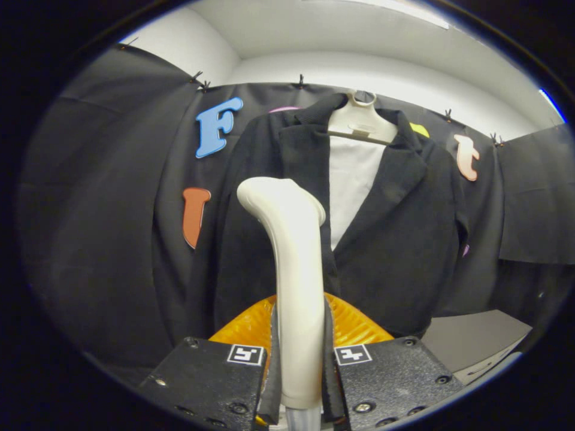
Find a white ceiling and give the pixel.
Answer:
(335,36)

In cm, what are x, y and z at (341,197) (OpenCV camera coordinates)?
(7.3, -2.9, 25.7)

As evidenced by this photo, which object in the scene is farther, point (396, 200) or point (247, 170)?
point (247, 170)

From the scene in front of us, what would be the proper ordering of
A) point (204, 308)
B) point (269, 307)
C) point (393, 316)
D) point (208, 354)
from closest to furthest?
point (208, 354)
point (269, 307)
point (393, 316)
point (204, 308)

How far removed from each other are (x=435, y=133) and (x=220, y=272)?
1.012m

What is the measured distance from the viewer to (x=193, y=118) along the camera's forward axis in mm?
808

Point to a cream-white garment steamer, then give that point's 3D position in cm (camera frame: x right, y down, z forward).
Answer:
(294, 270), at (0.4, 3.8, 11.5)

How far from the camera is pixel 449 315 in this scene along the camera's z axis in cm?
60.6

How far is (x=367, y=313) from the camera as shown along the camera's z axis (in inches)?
8.43

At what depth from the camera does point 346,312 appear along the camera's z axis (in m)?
0.099

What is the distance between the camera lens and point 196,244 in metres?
0.290

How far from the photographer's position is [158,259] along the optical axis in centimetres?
73.5

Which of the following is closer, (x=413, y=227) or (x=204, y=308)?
(x=413, y=227)

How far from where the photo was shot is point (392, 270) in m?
0.222

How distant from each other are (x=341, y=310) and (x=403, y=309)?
186mm

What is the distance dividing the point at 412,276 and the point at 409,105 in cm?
95.0

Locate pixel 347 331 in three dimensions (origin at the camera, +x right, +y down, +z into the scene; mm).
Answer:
(29, 67, 78)

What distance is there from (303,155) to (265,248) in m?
0.149

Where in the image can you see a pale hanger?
[360, 123]

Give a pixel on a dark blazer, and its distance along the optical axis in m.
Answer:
(395, 239), 0.229 m

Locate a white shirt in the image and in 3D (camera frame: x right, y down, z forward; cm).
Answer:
(351,179), at (8.8, -5.8, 25.8)

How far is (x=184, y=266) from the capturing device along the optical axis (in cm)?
73.5
